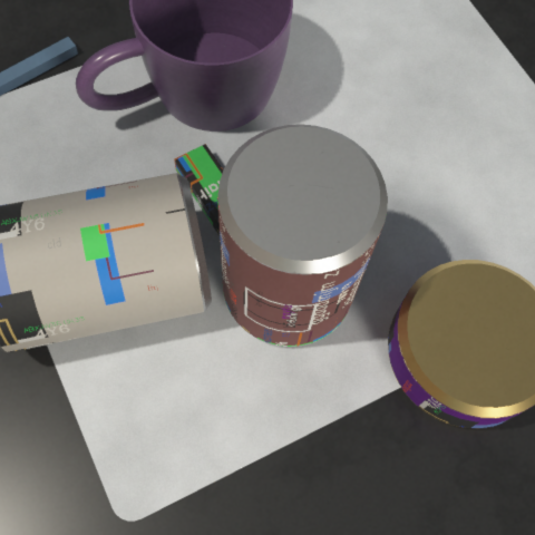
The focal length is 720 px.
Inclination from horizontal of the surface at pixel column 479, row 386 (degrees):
0
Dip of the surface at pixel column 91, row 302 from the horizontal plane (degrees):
56
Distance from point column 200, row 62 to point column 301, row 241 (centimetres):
13.5
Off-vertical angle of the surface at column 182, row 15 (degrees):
9
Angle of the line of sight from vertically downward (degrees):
24
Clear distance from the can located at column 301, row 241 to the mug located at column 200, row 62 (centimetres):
6.6
